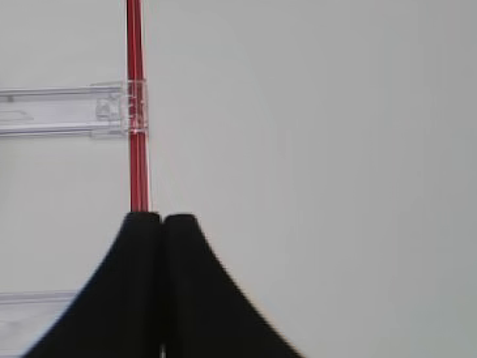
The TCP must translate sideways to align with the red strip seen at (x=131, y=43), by 2.0 centimetres to the left.
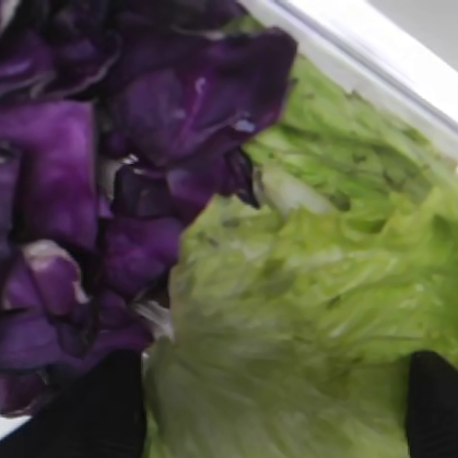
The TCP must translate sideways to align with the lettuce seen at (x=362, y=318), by 1.8 centimetres to the right.
